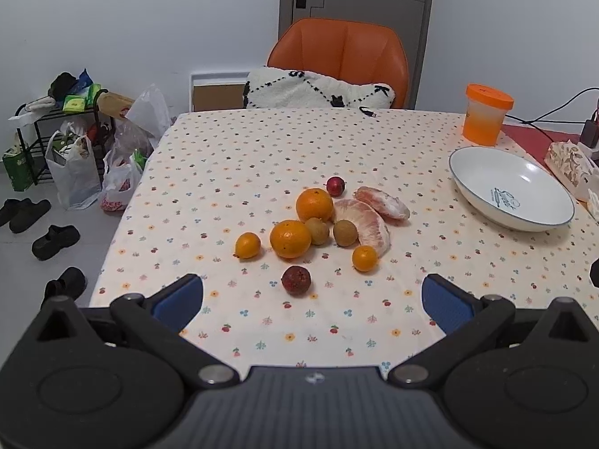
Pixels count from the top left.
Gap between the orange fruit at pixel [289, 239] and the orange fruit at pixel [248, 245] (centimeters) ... 1.2
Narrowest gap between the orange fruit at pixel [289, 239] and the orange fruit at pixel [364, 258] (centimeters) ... 4.2
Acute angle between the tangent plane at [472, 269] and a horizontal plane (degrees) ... 0
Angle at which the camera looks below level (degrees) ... 40
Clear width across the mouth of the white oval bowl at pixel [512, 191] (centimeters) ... 19.4
